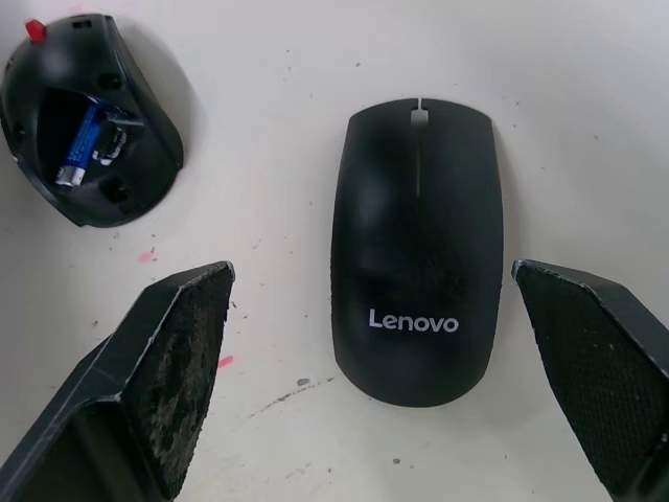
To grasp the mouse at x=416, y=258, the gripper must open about 6 centimetres.
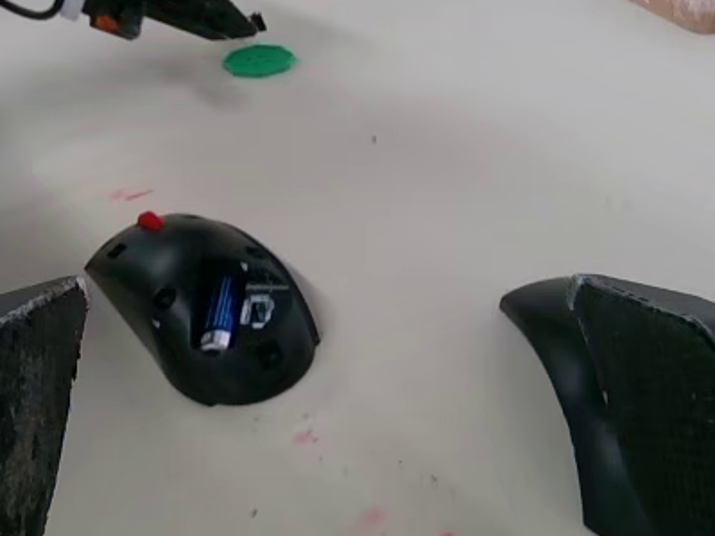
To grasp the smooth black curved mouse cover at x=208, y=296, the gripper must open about 6 centimetres.
